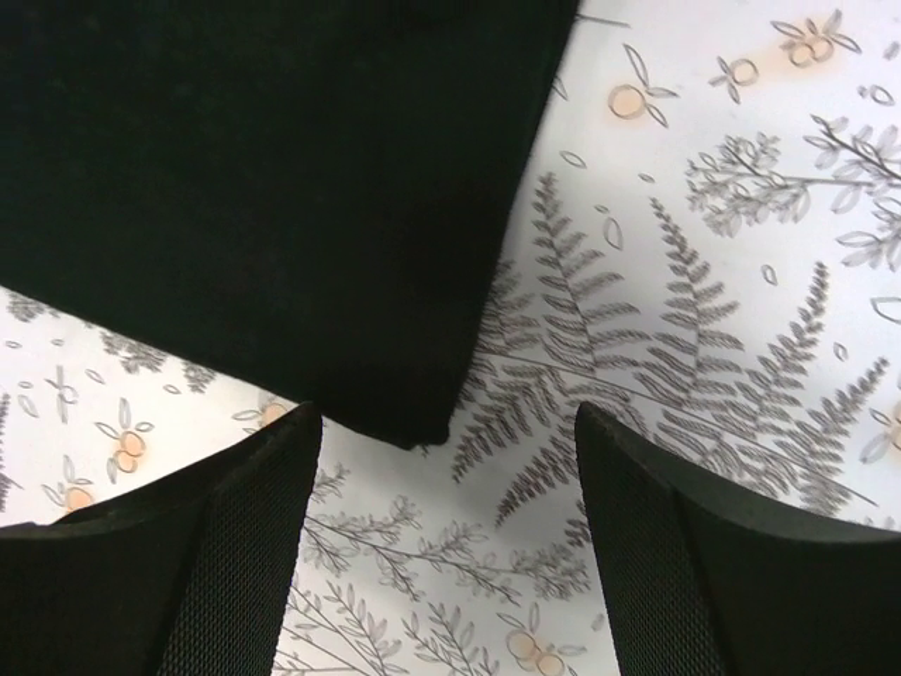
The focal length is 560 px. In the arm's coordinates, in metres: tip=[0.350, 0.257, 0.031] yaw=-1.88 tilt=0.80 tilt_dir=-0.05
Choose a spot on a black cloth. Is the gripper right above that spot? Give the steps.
Black cloth: at (263, 189)
Spot straight below the gripper: (459, 404)
Gap right in the picture: about -0.058 m
Gap up in the picture: about 0.063 m
Picture right, in the arm's axes = (cos(yaw), sin(yaw)) = (cos(-1.88), sin(-1.88)) = (-0.304, -0.953)
Picture up, in the arm's axes = (-sin(yaw), cos(yaw)) = (0.953, -0.304)
Move = gap right * picture right + gap up * picture up = -0.058 * (-0.304, -0.953) + 0.063 * (0.953, -0.304) = (0.078, 0.036) m
New position = tip + move = (0.350, 0.257) + (0.078, 0.036) = (0.428, 0.293) m
Length of the move = sqrt(0.078^2 + 0.036^2) = 0.086 m
Lined up (within 0.02 m)? 0.086 >= 0.02, so no
